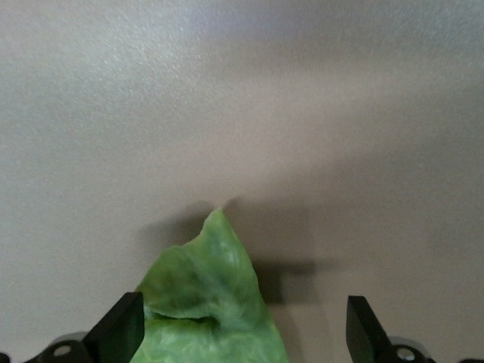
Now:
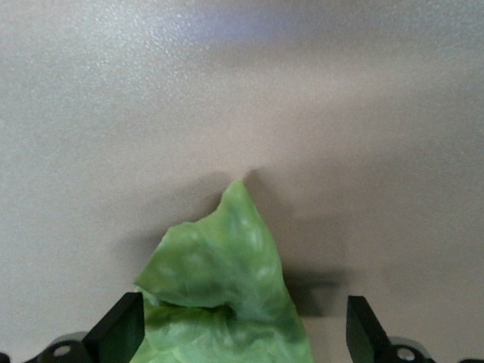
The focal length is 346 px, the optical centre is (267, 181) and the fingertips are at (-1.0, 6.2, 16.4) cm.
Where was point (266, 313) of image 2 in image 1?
[245, 321]
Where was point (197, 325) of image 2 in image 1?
[185, 334]
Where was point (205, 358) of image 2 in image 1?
out of view
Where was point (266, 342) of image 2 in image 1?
[246, 348]
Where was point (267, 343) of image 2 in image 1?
[247, 349]
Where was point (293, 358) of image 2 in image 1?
out of view
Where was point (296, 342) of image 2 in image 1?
[273, 347]
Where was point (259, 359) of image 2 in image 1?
out of view
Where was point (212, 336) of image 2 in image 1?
[199, 344]
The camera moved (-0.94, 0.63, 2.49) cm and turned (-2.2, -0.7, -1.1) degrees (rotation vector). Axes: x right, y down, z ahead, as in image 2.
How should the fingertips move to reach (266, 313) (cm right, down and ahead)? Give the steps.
Same point in image 1: (245, 321)
Lens distortion: small
With the camera's turn undone = (245, 321) rotated by (2.2, 0.7, 1.1) degrees = (247, 305)
Disparity in x = 247 - 266 = -19 px
Pixels from centre = 247 - 267 = -20 px
Depth = (focal length * move right - pixels from centre * move ahead) / disparity = (346 * (-0.94) - (-20) * 2.49) / (-19) = (-325.24 - (-49.8)) / (-19) = -275.44 / (-19) = 14.5 cm
Right of the camera = (x - centre x) * depth / focal length = (266 - 267) * 14.5 / 346 = 0.0 cm
Down from the camera = (y - centre y) * depth / focal length = (313 - 181) * 14.5 / 346 = 5.5 cm
Offset = (right, down, depth) - fingertips = (0.0, 5.5, 14.5) - (-1.0, 6.2, 16.4) = (1.0, -0.7, -1.9) cm
Between the fingers? yes
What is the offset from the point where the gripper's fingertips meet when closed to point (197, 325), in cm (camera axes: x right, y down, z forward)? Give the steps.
Same point in image 1: (185, 334)
Lens distortion: small
With the camera's turn undone = (185, 334) rotated by (2.2, 0.7, 1.1) degrees = (188, 316)
Disparity in x = 188 - 197 = -9 px, too small to triangulate
Depth by eye ≈ 14.8 cm
Right of the camera = (x - centre x) * depth / focal length = (197 - 267) * 14.8 / 346 = -3.0 cm
Down from the camera = (y - centre y) * depth / focal length = (325 - 181) * 14.8 / 346 = 6.2 cm
Offset = (right, down, depth) - fingertips = (-3.0, 6.2, 14.8) - (-1.0, 6.2, 16.4) = (-2.0, 0.0, -1.6) cm
Between the fingers? maybe
